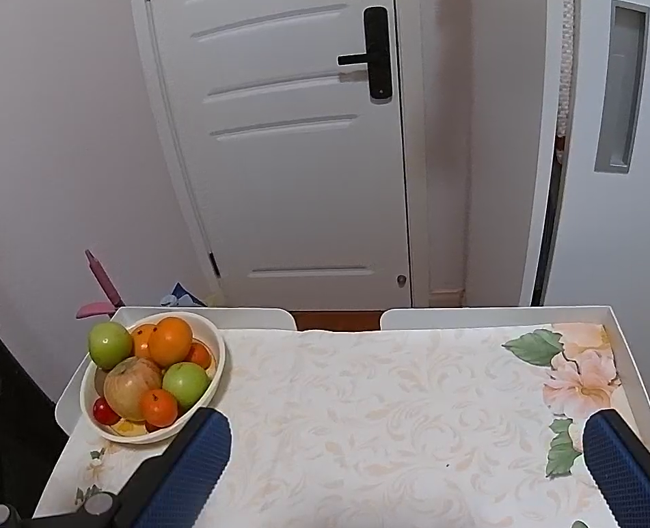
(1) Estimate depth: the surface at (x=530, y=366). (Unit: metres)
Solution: 0.399 metres
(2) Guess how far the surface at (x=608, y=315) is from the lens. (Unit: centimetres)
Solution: 39.2 centimetres
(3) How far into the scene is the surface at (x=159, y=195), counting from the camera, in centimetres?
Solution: 135.2 centimetres
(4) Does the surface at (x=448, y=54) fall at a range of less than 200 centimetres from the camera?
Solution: yep
